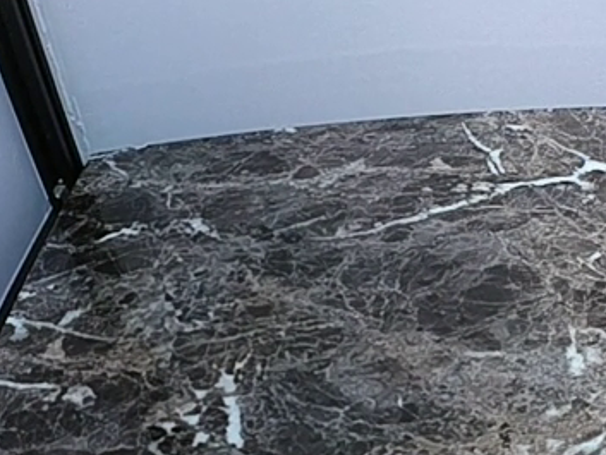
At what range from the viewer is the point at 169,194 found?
37.6cm

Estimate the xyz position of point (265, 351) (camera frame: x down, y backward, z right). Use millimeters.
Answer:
(55, -257, -16)

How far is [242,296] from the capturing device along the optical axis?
0.945ft

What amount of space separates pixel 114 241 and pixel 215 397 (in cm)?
14.2

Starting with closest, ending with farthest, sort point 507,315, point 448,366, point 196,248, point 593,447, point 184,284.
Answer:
point 593,447
point 448,366
point 507,315
point 184,284
point 196,248

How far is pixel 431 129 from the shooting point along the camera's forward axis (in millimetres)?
406

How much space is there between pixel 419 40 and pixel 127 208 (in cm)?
24.7

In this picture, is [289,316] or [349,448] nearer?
[349,448]

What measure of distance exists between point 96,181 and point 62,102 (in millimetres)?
97

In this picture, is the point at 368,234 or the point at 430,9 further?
the point at 430,9

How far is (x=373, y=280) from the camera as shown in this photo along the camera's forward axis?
0.29 meters

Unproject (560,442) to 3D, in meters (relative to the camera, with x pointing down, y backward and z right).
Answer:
(0.079, -0.202, 0.101)

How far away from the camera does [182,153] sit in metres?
0.42

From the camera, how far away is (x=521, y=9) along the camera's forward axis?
1.344 feet

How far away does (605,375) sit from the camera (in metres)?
0.22

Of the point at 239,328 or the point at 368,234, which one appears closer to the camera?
the point at 239,328

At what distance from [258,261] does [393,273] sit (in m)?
0.07

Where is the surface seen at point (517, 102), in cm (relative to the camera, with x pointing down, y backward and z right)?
(-10.1, -45.0, 17.5)

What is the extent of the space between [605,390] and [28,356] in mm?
268

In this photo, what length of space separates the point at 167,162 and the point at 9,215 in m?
0.12

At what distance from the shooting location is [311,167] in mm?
381

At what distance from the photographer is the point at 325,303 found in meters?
0.28

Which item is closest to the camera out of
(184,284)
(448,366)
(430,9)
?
(448,366)
